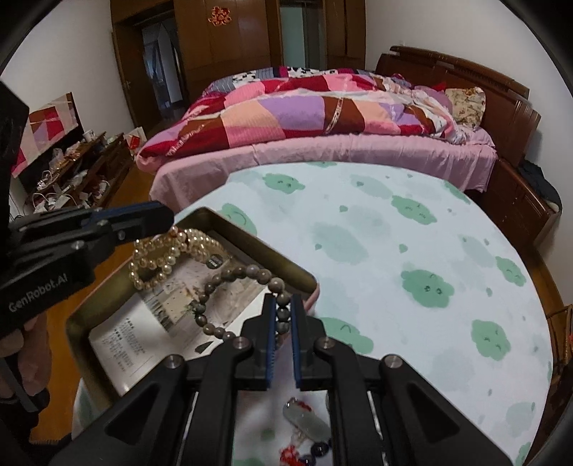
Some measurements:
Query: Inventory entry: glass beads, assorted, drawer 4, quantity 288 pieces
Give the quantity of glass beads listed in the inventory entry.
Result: 288 pieces
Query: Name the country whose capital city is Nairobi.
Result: Nairobi is the capital of Kenya.
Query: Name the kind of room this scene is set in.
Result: A bedroom
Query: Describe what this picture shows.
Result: A black gripper holds a dark beaded bracelet over an open round container with more beaded jewellery in it, on a white surface with green spots, with a bed covered in a colourful patchwork-like spread behind.
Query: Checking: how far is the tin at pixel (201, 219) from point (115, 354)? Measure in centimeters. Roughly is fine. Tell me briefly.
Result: Roughly 17 cm in a straight line.
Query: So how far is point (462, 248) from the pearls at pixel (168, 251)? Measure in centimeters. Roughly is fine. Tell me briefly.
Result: Best guess: 32 cm.
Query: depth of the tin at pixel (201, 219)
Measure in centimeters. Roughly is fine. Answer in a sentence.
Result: The camera is 22 cm from the tin at pixel (201, 219).
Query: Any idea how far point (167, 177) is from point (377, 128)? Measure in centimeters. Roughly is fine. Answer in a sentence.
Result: I'd say 87 cm.
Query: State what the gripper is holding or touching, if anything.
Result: The gripper appears to be holding a dark beaded bracelet.
